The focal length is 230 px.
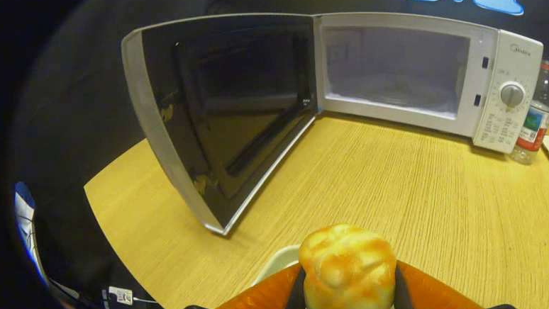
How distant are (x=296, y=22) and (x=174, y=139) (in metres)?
0.26

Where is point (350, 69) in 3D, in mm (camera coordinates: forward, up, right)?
(388, 183, 128)

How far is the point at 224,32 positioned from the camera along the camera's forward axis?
0.638ft

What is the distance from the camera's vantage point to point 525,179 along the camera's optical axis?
19.3 cm

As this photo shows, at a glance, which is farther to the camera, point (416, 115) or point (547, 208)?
point (416, 115)

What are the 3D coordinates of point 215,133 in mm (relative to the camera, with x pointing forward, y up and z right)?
(222, 24, -59)

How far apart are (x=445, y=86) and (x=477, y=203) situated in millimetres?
240

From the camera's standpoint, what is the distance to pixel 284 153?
13.75 inches

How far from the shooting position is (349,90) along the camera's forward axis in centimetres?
41.3

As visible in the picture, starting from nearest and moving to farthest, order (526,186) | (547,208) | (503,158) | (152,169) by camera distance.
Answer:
(547,208) → (526,186) → (503,158) → (152,169)

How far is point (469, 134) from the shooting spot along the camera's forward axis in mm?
281

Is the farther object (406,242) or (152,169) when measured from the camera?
(152,169)

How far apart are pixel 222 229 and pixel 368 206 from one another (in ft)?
0.56

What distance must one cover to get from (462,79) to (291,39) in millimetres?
271

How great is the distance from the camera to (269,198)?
300 millimetres

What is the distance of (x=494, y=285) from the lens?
0.11 meters

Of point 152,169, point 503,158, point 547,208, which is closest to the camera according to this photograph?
point 547,208

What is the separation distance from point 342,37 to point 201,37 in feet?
0.90

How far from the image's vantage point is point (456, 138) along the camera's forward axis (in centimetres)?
31.8

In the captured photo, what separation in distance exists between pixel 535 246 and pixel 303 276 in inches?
10.63

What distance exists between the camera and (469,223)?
0.590ft

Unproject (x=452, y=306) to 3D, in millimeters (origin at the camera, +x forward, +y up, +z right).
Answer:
(56, -75, 69)

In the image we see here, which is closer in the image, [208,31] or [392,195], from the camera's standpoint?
[208,31]
